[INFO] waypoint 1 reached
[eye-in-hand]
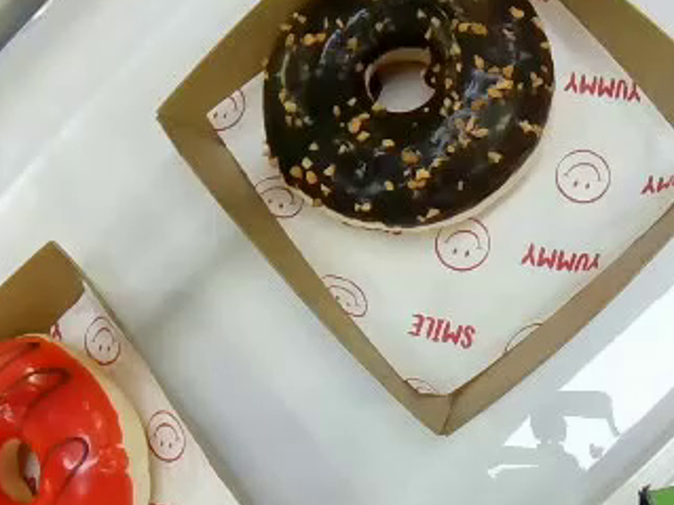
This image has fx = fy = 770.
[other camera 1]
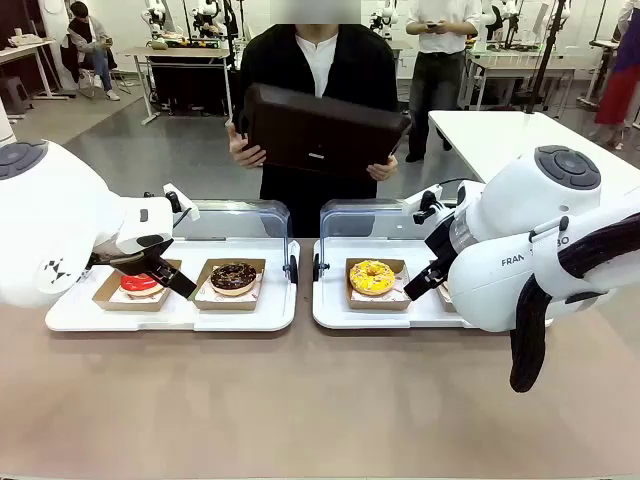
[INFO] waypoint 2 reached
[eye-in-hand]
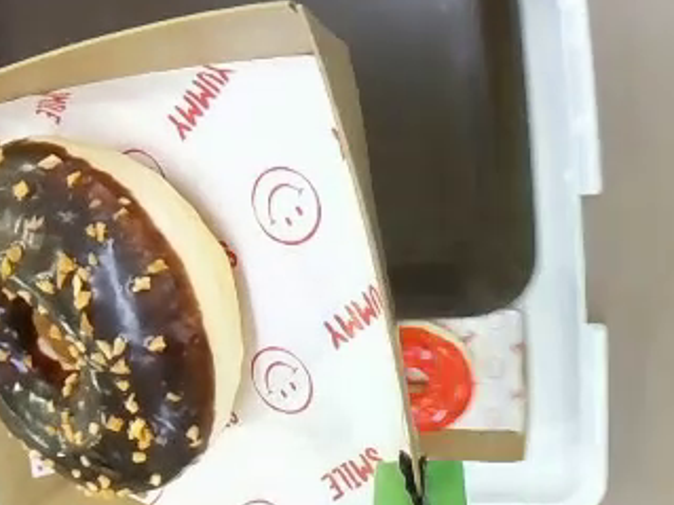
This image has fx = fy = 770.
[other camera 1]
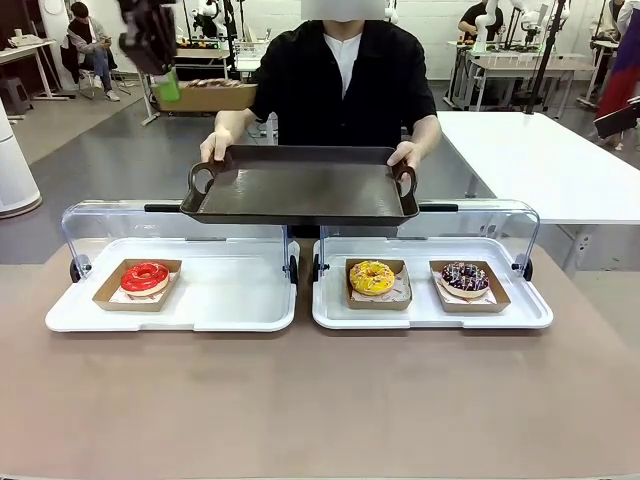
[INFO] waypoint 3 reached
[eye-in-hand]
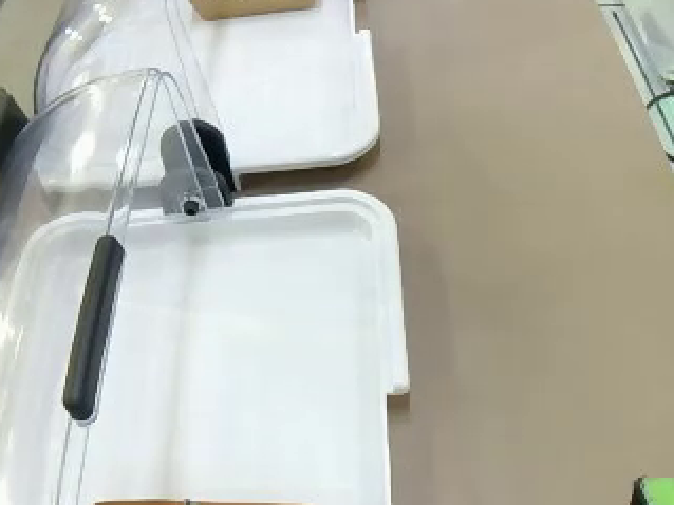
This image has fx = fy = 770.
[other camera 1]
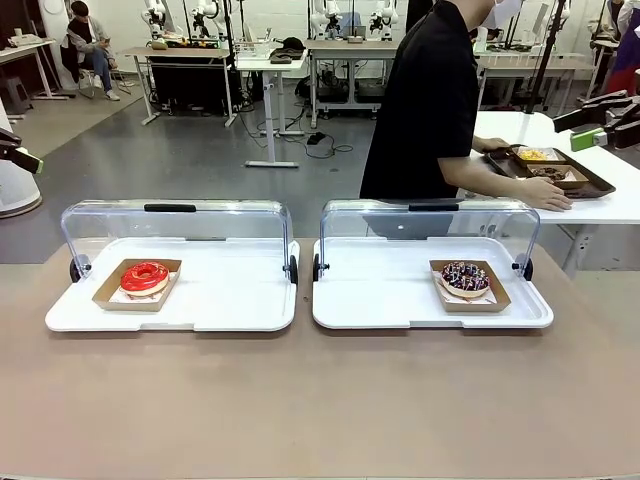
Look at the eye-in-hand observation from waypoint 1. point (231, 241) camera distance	26.5 cm
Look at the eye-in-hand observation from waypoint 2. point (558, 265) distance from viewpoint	55.1 cm
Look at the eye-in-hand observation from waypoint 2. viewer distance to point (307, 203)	15.0 cm
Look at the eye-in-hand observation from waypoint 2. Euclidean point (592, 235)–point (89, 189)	46.0 cm
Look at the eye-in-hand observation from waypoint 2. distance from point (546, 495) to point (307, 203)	52.5 cm
